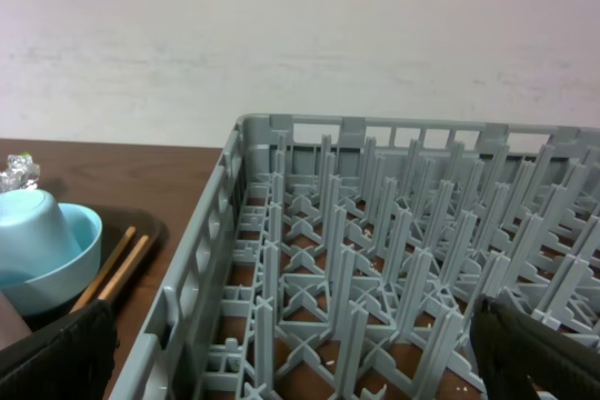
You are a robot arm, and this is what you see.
Aligning the TCP with the small light-blue bowl located at [40, 293] requires a shift to the left.
The z-distance from the camera to the small light-blue bowl located at [40, 293] is 27.9 centimetres.
